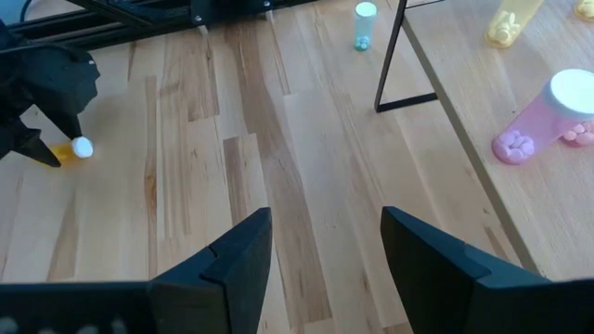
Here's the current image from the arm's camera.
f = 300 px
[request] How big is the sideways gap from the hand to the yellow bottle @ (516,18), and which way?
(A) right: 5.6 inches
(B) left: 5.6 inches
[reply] (A) right: 5.6 inches
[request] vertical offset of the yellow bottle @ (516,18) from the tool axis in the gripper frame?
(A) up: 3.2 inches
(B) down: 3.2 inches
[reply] (A) up: 3.2 inches
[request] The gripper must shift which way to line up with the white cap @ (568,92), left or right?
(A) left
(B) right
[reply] (B) right
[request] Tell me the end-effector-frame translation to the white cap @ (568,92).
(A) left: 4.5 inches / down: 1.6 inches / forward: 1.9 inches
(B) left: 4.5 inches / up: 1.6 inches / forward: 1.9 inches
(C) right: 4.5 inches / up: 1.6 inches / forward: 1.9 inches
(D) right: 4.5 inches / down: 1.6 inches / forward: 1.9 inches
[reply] (C) right: 4.5 inches / up: 1.6 inches / forward: 1.9 inches
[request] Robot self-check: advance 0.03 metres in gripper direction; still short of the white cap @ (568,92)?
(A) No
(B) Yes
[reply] (B) Yes
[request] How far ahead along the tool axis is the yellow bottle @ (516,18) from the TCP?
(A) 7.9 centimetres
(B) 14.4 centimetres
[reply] (B) 14.4 centimetres
